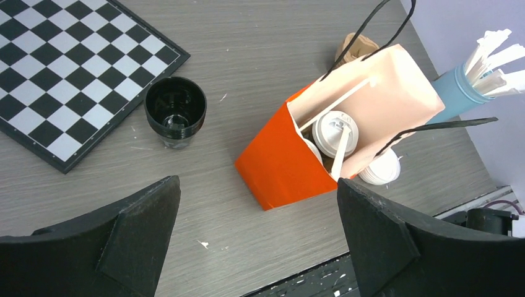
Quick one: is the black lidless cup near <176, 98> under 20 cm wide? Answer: yes
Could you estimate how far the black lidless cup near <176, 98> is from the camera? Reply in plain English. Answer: The estimated depth of the black lidless cup near <176, 98> from the camera is 44.7 cm.
